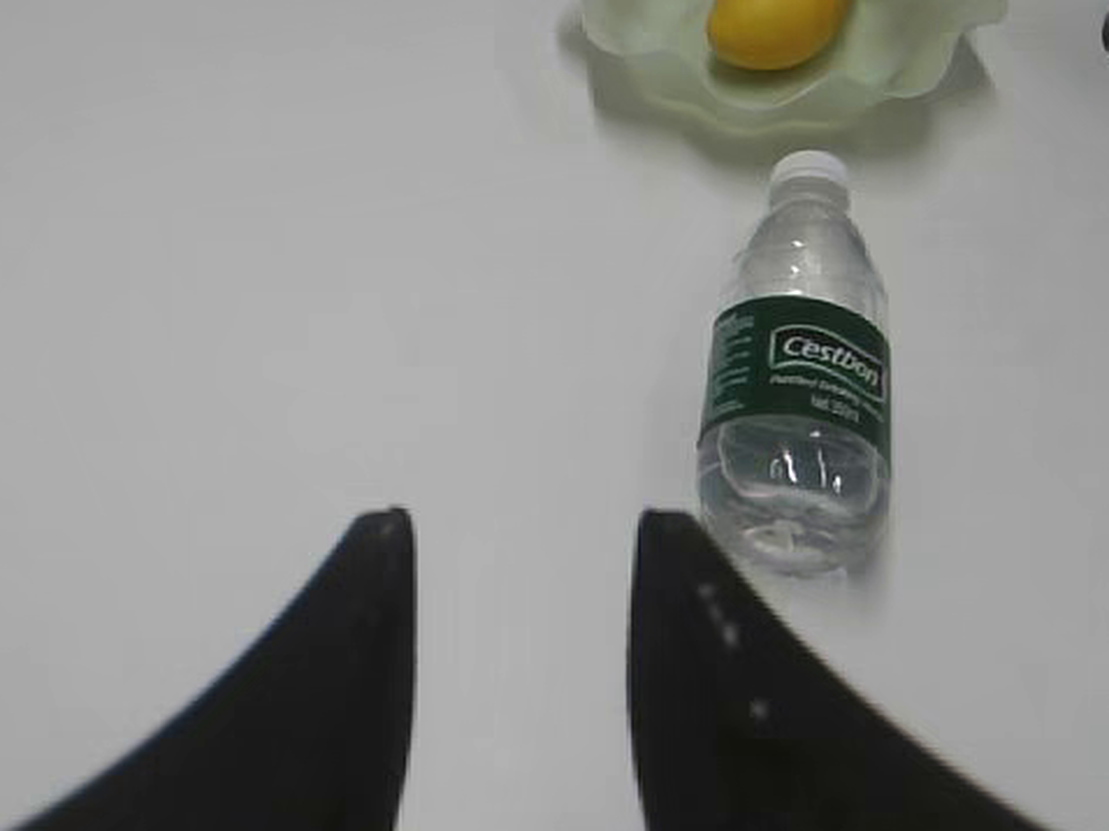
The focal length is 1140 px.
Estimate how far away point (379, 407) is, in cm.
44.2
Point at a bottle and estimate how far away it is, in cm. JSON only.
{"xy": [796, 428], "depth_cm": 34.7}
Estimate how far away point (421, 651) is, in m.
0.37
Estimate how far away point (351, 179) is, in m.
0.54
